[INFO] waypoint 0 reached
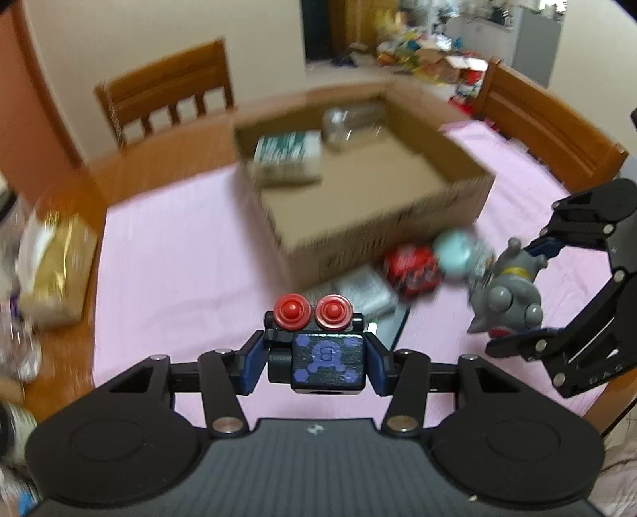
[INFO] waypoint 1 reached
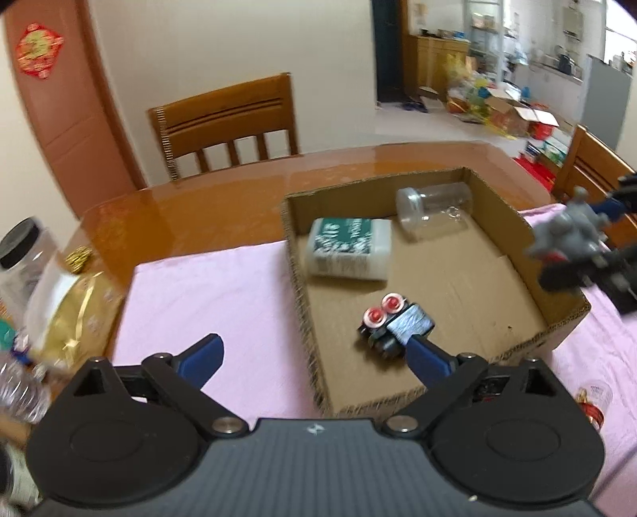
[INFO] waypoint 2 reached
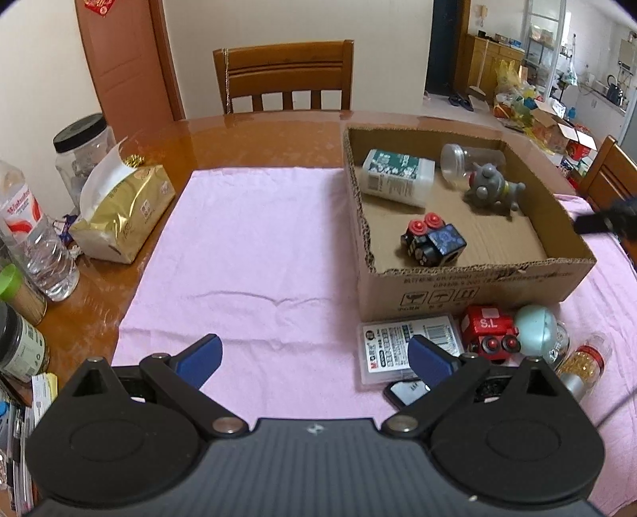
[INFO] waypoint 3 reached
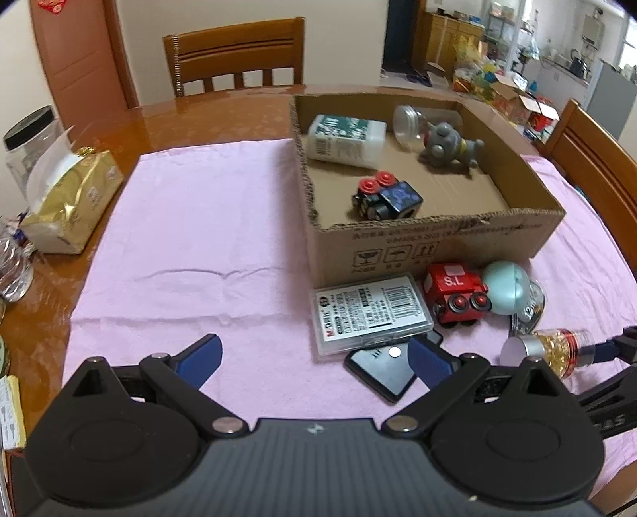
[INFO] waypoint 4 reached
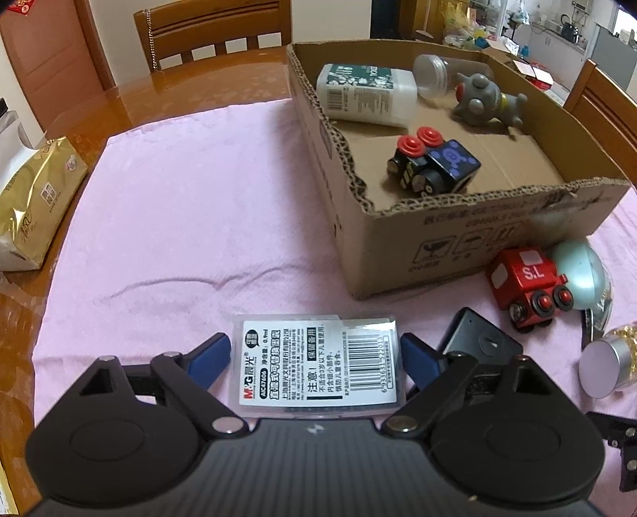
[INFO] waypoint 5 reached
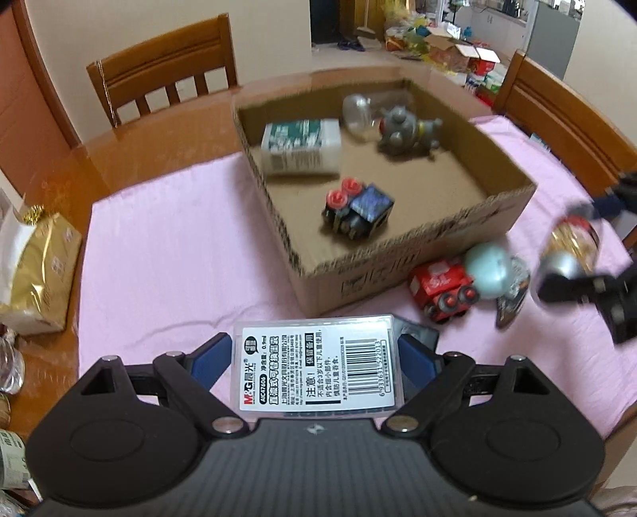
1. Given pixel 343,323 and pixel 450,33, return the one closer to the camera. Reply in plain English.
Pixel 343,323.
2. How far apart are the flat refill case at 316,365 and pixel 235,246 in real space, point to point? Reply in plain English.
My estimate is 185 millimetres.
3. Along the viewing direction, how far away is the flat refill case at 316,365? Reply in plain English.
It's about 127 millimetres away.
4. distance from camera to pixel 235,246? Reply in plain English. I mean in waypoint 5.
Roughly 282 millimetres from the viewpoint.
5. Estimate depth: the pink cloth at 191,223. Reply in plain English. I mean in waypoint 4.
199 millimetres, roughly.
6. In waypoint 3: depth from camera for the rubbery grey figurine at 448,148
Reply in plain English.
Approximately 301 millimetres.
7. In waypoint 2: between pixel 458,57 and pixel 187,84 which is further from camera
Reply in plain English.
Pixel 458,57, by depth.
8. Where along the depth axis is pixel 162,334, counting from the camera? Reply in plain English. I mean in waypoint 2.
Its depth is about 249 millimetres.
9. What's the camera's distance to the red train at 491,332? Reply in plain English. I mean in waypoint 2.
That's 215 millimetres.
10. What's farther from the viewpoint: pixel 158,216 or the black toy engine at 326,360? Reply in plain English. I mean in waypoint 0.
Pixel 158,216 sits farther back.
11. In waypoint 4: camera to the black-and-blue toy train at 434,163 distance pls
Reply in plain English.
169 millimetres.
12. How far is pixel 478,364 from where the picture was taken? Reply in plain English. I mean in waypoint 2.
Pixel 478,364 sits about 88 millimetres away.
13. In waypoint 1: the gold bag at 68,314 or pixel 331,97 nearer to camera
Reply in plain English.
I'd say the gold bag at 68,314.
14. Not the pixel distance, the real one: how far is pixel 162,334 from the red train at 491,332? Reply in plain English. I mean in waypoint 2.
Close to 296 millimetres.
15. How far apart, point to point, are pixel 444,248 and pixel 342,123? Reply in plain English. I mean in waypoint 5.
I'd say 239 millimetres.
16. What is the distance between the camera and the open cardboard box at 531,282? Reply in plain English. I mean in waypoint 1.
The depth is 259 millimetres.
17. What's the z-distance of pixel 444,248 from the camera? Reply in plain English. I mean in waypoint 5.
It's roughly 231 millimetres from the lens.
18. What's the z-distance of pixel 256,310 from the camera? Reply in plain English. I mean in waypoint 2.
Pixel 256,310 sits about 267 millimetres away.
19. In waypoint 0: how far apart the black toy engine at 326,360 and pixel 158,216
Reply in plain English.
Around 341 millimetres.
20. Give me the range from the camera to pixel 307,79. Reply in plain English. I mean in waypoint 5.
That's 494 millimetres.
